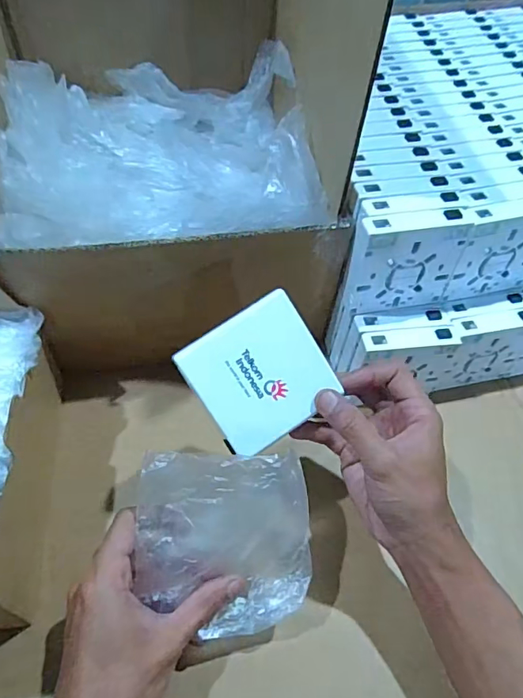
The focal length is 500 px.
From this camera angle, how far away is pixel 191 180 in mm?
489

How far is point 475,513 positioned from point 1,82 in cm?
56.3

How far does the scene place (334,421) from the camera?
328 mm

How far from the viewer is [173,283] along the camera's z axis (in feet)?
1.348

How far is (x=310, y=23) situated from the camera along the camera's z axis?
0.534 meters

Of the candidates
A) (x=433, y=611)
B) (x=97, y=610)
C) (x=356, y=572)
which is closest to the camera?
(x=97, y=610)

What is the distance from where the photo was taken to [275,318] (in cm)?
33.4

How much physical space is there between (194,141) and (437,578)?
0.490 meters

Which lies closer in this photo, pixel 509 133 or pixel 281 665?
pixel 281 665

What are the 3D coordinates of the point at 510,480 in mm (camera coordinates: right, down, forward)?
(223, 118, 437)

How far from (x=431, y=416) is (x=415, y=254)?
0.131 meters

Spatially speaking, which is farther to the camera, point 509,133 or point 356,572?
point 509,133

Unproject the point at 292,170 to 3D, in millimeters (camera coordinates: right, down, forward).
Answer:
(26, -148, 423)

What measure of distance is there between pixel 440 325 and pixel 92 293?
295 millimetres

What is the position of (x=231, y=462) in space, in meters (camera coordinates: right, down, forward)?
(-0.019, 0.071, 0.306)

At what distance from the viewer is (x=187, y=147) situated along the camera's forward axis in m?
0.548

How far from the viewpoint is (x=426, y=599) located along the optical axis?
31.6 cm

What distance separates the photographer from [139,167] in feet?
1.555

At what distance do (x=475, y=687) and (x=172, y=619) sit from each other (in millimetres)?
189

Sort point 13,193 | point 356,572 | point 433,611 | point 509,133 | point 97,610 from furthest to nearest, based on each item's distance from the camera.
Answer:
1. point 509,133
2. point 13,193
3. point 356,572
4. point 433,611
5. point 97,610

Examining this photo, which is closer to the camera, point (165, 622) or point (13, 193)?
point (165, 622)

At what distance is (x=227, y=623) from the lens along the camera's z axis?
324 millimetres

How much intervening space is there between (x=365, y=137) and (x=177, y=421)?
30.2 cm
